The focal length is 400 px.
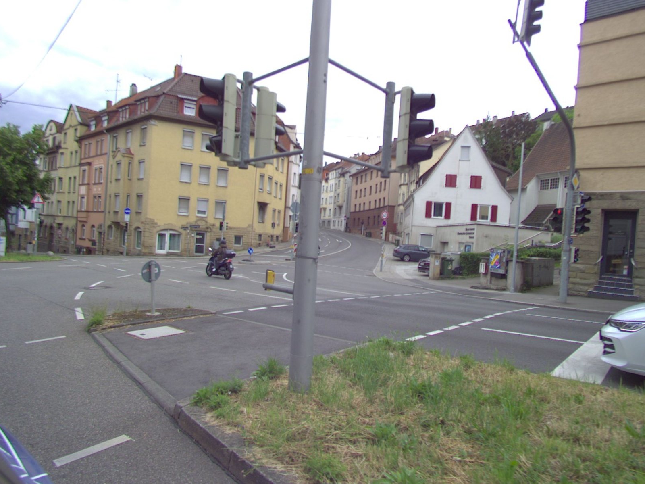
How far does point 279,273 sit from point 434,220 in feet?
77.0

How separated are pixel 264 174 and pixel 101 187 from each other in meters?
19.0

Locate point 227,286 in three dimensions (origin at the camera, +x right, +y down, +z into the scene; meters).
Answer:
(-3.05, 1.38, 13.01)

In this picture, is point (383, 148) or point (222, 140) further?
point (383, 148)

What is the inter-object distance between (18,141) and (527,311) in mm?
36275

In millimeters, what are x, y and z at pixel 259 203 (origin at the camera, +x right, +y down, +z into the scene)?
(-6859, -4150, 44031)

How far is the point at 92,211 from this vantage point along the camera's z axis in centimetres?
4734

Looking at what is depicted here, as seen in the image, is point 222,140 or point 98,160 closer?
point 222,140

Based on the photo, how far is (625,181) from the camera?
14022 millimetres

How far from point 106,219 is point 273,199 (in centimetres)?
1847

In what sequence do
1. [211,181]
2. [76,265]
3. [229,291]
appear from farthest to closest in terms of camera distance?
[211,181]
[76,265]
[229,291]

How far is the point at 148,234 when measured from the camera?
38.4m

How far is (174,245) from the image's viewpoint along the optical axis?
39.8 metres

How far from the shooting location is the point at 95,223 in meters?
46.5

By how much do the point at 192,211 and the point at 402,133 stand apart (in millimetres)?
38205

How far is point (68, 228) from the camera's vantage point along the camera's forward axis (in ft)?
177

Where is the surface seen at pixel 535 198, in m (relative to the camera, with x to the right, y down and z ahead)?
(24.67, -4.93, 46.31)

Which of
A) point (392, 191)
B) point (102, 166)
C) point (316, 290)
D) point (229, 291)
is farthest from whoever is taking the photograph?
point (392, 191)

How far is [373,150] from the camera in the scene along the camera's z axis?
423cm

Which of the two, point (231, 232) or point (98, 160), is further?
point (98, 160)

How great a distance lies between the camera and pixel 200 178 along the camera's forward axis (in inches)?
1583

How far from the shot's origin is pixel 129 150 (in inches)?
1611

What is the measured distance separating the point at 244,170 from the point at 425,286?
93.9 ft
